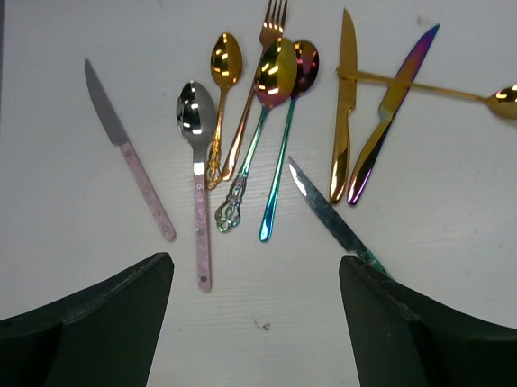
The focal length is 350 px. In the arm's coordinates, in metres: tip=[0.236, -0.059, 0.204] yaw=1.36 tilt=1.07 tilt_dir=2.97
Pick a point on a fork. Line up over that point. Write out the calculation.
Fork: at (275, 20)
Going straight down, the gripper lands at: (277, 276)
Error right in the image ≈ -0.004 m
Error up in the image ≈ 0.276 m
Image right, in the arm's axes = (cos(yaw), sin(yaw)) = (cos(1.36), sin(1.36)) = (0.209, 0.978)
Image up, in the arm's axes = (-sin(yaw), cos(yaw)) = (-0.978, 0.209)
Move = error right × image right + error up × image up = -0.004 × (0.209, 0.978) + 0.276 × (-0.978, 0.209) = (-0.271, 0.054) m
Target = tip + move = (0.236, -0.059) + (-0.271, 0.054) = (-0.035, -0.005) m
Length of the move = √((-0.271)² + 0.054²) = 0.276 m
Lined up already (within 0.02 m)? 0.276 ≥ 0.02, so no
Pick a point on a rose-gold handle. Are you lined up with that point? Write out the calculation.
Rose-gold handle: at (162, 220)
Going straight down, the gripper lands at: (277, 276)
Error right in the image ≈ -0.117 m
Error up in the image ≈ 0.055 m
Image right, in the arm's axes = (cos(yaw), sin(yaw)) = (cos(1.36), sin(1.36)) = (0.209, 0.978)
Image up, in the arm's axes = (-sin(yaw), cos(yaw)) = (-0.978, 0.209)
Move = error right × image right + error up × image up = -0.117 × (0.209, 0.978) + 0.055 × (-0.978, 0.209) = (-0.078, -0.103) m
Target = tip + move = (0.236, -0.059) + (-0.078, -0.103) = (0.158, -0.162) m
Length of the move = √((-0.078)² + (-0.103)²) = 0.129 m
Lined up (within 0.02 m)? 0.129 ≥ 0.02, so no
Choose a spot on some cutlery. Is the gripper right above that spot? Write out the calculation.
Cutlery: at (114, 130)
Going straight down, the gripper lands at: (277, 276)
Error right in the image ≈ -0.177 m
Error up in the image ≈ 0.155 m
Image right, in the arm's axes = (cos(yaw), sin(yaw)) = (cos(1.36), sin(1.36)) = (0.209, 0.978)
Image up, in the arm's axes = (-sin(yaw), cos(yaw)) = (-0.978, 0.209)
Move = error right × image right + error up × image up = -0.177 × (0.209, 0.978) + 0.155 × (-0.978, 0.209) = (-0.189, -0.141) m
Target = tip + move = (0.236, -0.059) + (-0.189, -0.141) = (0.047, -0.200) m
Length of the move = √((-0.189)² + (-0.141)²) = 0.236 m
Lined up (within 0.02 m)? 0.236 ≥ 0.02, so no
